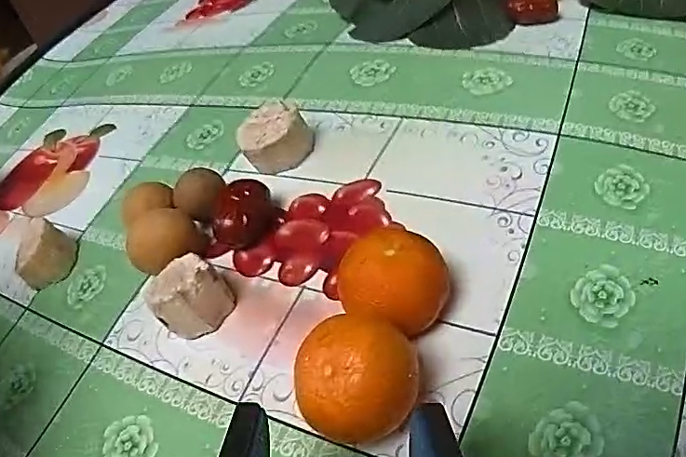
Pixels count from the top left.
Tell me how wide the small orange at (x=353, y=365) is. (in centimeters)
Answer: 3.1 cm
Where along the depth axis is the light brown round fruit at (x=162, y=235), counting from the camera?
A: 31.8 cm
B: 49.7 cm
C: 20.4 cm
Answer: C
